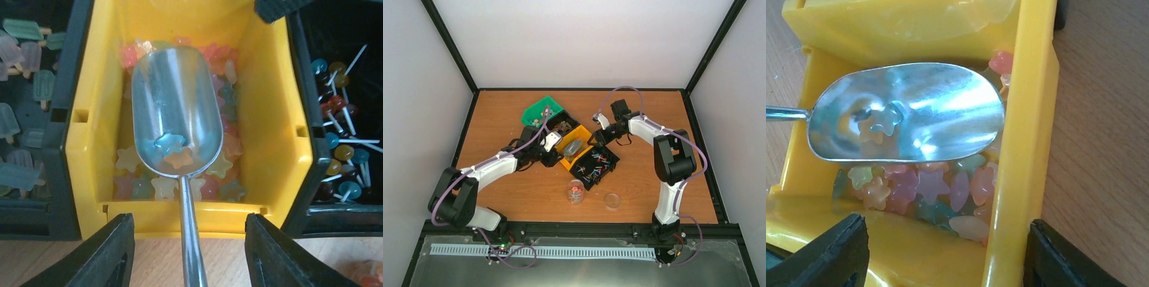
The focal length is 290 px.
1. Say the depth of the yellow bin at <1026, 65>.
About 86 millimeters
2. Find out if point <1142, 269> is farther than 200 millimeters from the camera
No
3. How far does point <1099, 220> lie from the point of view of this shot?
About 141 millimeters
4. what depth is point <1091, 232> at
About 141 millimeters
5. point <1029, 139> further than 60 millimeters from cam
Yes
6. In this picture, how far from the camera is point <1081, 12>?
About 156 millimeters
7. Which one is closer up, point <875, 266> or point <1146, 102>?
Point <875, 266>
